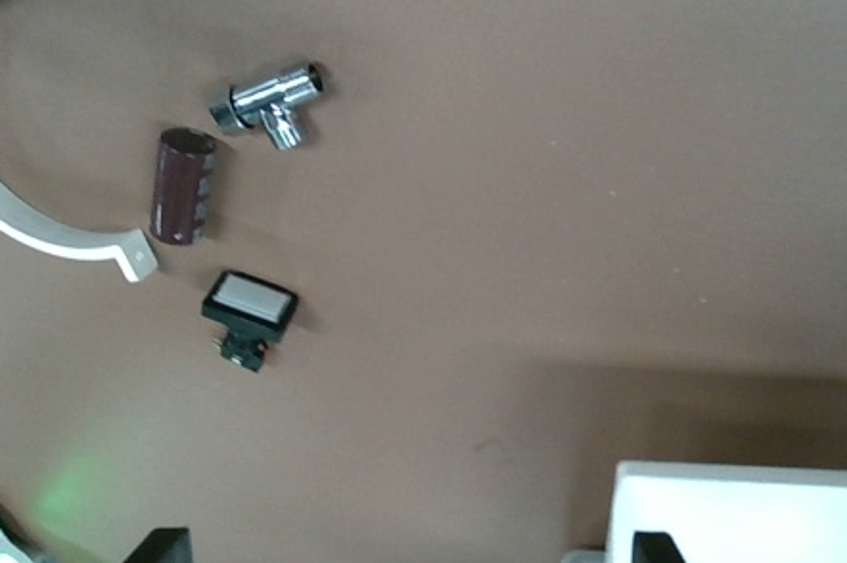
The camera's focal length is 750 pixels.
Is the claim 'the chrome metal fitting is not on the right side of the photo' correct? yes
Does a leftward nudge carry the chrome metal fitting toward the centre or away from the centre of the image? away from the centre
